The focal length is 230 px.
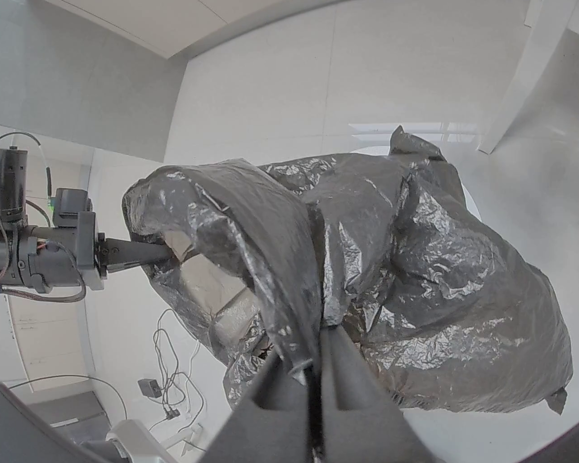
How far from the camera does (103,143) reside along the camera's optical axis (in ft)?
2.36

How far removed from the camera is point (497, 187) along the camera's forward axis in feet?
1.13

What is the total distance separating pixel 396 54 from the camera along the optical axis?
42.6 centimetres

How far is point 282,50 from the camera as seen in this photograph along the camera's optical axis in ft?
1.99

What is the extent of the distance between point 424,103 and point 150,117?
1.03 metres

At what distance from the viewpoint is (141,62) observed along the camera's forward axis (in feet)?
2.40

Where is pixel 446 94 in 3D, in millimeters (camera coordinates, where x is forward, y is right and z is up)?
(378, 335, 285)

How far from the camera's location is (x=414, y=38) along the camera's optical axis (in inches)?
15.61

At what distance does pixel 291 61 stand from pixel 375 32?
262mm

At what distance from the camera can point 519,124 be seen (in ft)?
0.99

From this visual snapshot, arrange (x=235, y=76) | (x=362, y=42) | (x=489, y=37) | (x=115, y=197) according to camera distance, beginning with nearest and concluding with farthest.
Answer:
(x=489, y=37) → (x=362, y=42) → (x=235, y=76) → (x=115, y=197)

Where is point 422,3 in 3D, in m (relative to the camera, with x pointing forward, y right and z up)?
(0.369, 0.338, 0.582)

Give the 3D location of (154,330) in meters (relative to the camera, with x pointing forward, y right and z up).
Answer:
(1.021, -0.651, -0.488)

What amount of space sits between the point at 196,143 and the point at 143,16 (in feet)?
1.70

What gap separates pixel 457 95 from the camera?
365 mm

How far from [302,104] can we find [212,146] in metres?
0.37

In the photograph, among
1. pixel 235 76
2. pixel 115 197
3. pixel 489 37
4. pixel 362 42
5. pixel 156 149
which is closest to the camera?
pixel 489 37

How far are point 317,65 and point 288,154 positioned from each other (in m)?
0.27

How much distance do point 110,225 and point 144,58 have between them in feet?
3.40

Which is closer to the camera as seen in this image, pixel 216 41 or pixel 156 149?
pixel 216 41

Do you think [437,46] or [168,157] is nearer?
[437,46]

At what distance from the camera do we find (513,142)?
12.39 inches

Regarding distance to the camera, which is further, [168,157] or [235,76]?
[168,157]
